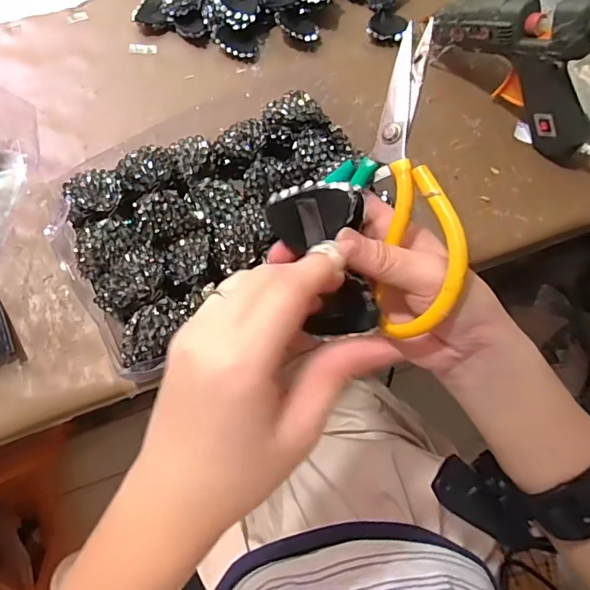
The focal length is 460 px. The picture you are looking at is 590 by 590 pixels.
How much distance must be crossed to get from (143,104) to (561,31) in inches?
15.91

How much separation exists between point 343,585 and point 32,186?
17.95 inches

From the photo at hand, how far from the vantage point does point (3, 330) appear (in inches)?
15.60

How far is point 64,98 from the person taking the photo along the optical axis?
462 millimetres

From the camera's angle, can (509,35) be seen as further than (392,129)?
Yes

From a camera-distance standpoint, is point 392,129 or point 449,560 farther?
point 449,560

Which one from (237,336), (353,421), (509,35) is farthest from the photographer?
(353,421)

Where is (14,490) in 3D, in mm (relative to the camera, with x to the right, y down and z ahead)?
(-514, 346, 828)

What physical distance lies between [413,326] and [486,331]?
0.144ft

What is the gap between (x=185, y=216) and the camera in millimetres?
394

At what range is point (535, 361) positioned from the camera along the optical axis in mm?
318

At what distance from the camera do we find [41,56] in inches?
18.47

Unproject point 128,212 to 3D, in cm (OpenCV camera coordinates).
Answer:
(-15.1, -7.6, 38.7)

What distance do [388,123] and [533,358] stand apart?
6.60 inches

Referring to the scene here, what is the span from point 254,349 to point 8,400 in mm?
317

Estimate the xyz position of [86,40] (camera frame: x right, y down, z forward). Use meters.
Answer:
(-0.250, -0.306, 0.480)

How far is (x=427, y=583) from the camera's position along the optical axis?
0.437 metres

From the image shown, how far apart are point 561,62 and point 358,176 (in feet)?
0.918

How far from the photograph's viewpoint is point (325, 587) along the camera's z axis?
429 millimetres

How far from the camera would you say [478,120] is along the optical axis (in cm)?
53.0

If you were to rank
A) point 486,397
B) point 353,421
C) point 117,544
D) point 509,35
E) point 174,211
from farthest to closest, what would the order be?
point 353,421 > point 509,35 > point 174,211 > point 486,397 > point 117,544

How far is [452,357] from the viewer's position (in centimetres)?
30.8

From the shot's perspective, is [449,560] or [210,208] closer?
[210,208]
